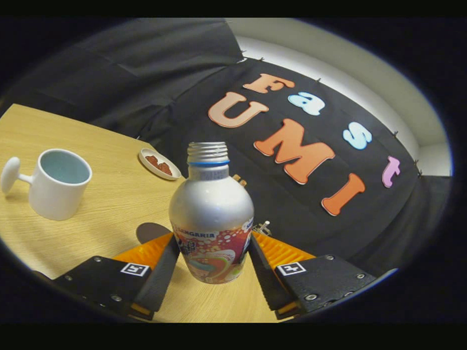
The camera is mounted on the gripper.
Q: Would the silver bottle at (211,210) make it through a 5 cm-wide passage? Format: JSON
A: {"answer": false}
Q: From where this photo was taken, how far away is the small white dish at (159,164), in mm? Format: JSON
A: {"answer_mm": 613}
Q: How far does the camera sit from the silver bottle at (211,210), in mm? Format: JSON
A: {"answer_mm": 101}
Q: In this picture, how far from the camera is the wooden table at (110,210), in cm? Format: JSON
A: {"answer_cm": 24.5}
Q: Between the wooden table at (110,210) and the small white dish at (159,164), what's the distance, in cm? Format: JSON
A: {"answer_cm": 39.0}
